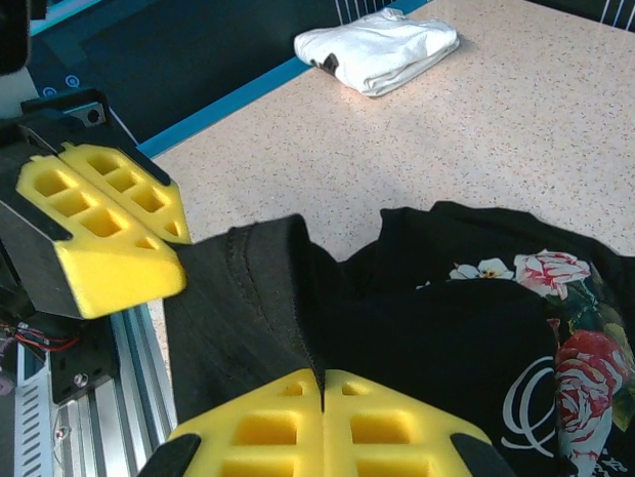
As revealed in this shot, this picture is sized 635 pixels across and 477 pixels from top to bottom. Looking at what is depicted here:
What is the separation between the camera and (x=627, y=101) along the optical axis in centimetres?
45.2

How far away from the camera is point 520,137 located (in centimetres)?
46.1

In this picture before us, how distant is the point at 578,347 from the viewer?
233mm

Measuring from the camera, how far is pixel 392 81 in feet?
1.841

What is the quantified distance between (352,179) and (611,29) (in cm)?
40.7

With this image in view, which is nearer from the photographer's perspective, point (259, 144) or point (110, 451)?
point (110, 451)

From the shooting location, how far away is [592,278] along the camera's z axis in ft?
0.897

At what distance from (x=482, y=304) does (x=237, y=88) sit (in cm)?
60.2

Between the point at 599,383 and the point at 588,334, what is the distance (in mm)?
31

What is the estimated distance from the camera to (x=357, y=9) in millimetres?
732

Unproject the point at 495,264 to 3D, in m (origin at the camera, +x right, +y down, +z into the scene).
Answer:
(0.140, 0.020, 0.315)

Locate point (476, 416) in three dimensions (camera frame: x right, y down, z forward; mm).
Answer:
(94, 105, 234)

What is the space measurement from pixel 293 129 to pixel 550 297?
421 mm

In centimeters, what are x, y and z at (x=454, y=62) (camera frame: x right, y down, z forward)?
(19.8, -25.6, 58.0)

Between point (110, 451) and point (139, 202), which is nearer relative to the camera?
point (139, 202)

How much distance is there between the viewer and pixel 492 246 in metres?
0.324

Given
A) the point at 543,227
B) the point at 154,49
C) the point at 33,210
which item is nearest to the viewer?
the point at 33,210

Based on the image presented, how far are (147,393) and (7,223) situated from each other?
31.9cm

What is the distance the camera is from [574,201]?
15.52 inches

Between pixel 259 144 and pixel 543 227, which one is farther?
pixel 259 144

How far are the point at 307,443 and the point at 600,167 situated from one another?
0.468 meters

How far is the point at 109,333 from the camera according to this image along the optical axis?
442 mm

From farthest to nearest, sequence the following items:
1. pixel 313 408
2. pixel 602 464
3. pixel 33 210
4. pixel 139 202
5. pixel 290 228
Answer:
1. pixel 602 464
2. pixel 139 202
3. pixel 33 210
4. pixel 290 228
5. pixel 313 408
